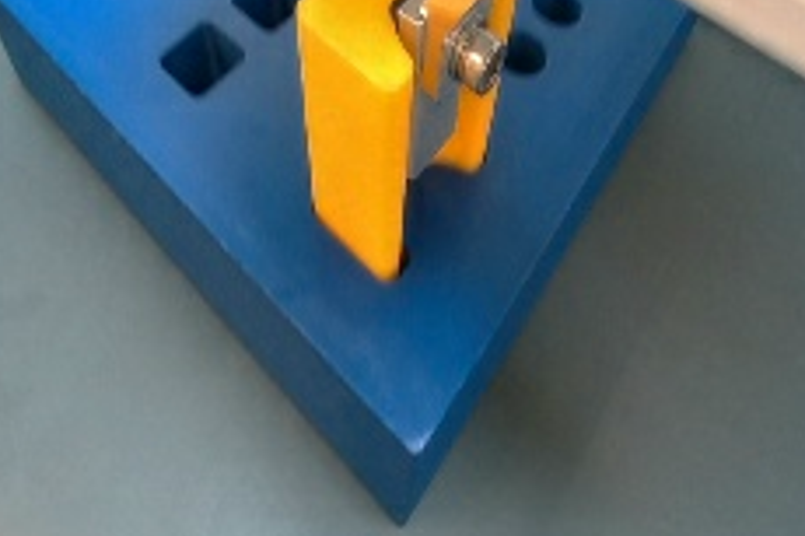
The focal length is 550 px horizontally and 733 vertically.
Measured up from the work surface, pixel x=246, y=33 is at 50mm.
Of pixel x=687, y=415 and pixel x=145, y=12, pixel x=687, y=415 is lower.
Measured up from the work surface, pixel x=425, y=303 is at 49mm.
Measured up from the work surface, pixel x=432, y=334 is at 49mm.
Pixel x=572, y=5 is 46mm above the work surface.
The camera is 173mm above the work surface.
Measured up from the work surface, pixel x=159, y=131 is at 49mm.
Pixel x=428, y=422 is 49mm above the work surface.
